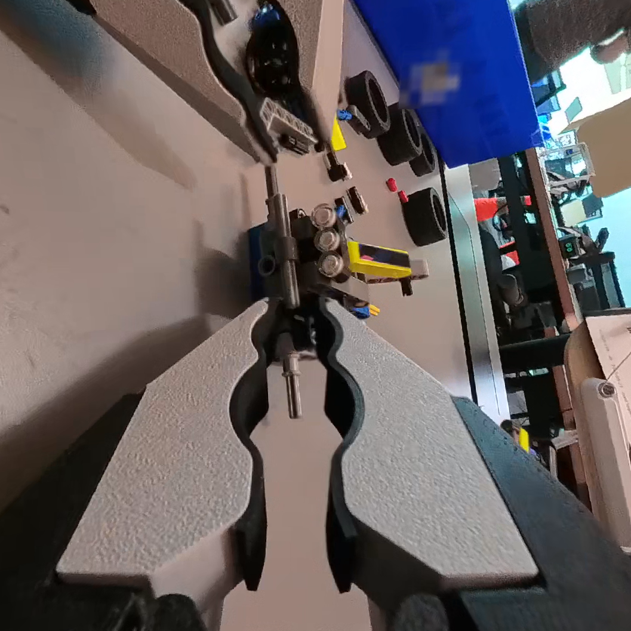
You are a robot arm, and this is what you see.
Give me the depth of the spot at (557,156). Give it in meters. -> 2.303 m, roughly.
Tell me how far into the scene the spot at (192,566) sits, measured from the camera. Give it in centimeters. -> It's about 6.3 cm away.
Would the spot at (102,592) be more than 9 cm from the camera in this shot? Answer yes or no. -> No
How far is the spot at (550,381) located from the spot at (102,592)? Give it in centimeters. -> ~174.6 cm
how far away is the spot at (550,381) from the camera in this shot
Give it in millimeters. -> Looks like 1603 mm.
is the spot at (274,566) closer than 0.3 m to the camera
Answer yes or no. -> Yes
